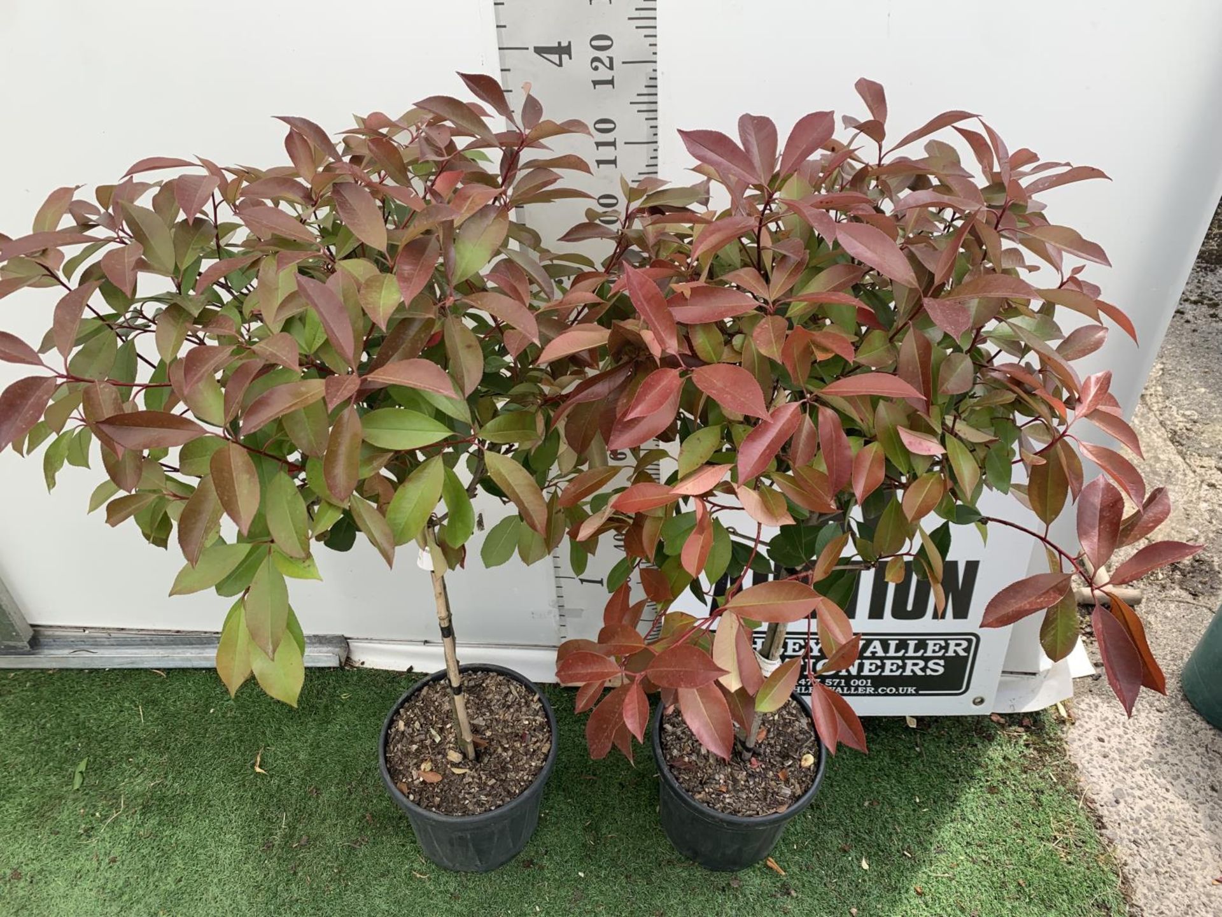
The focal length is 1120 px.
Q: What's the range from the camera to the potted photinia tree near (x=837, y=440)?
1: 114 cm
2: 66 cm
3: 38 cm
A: 1
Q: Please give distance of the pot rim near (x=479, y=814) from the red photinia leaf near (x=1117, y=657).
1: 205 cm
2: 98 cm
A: 2
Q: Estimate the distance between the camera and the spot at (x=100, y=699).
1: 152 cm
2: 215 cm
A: 2
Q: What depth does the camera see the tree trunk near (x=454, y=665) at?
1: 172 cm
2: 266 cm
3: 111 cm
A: 1
